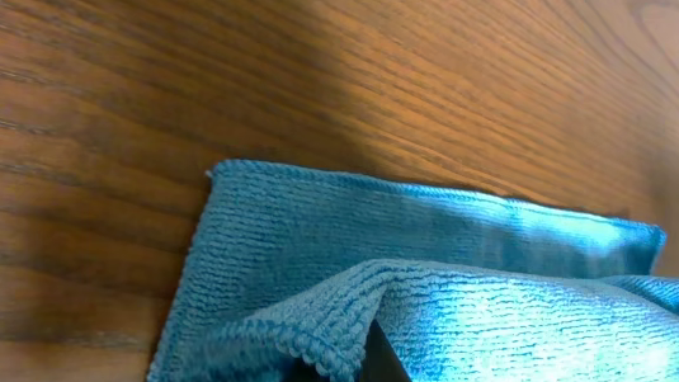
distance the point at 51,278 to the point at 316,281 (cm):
7.5
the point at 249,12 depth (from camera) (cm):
13.2
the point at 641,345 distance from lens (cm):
17.1
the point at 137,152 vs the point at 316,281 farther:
point at 316,281
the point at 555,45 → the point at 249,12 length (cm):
18.4
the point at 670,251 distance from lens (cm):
32.2
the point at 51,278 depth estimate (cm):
10.3
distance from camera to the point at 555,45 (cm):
23.3
